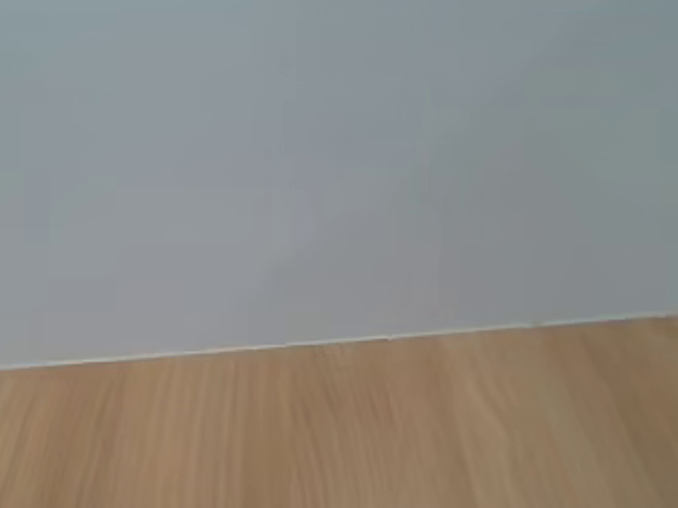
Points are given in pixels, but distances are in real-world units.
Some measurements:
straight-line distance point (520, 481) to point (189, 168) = 9 inches
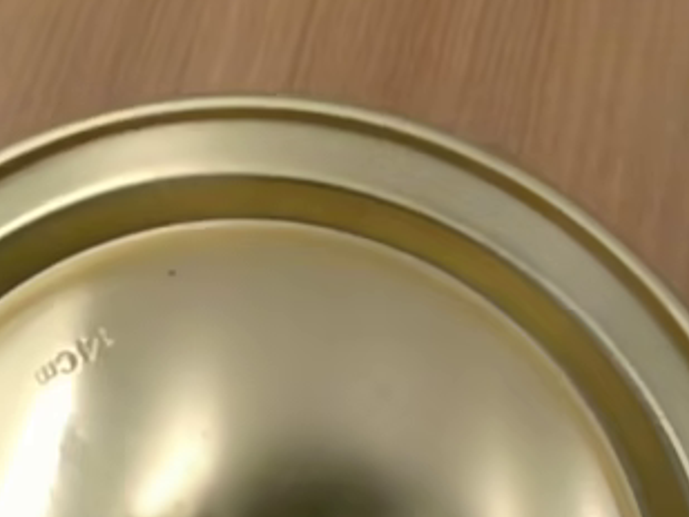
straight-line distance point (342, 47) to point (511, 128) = 2 inches
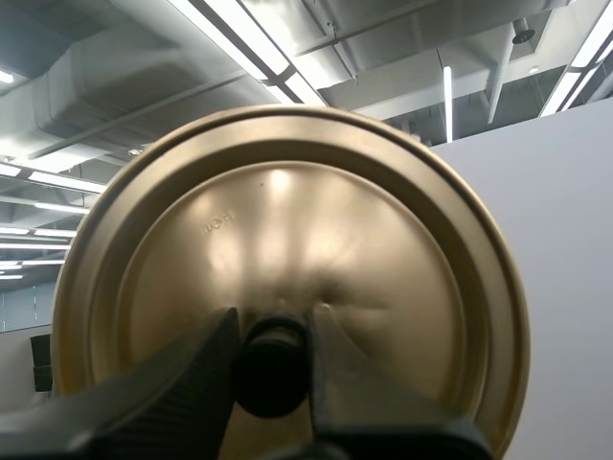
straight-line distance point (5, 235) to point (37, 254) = 23 inches
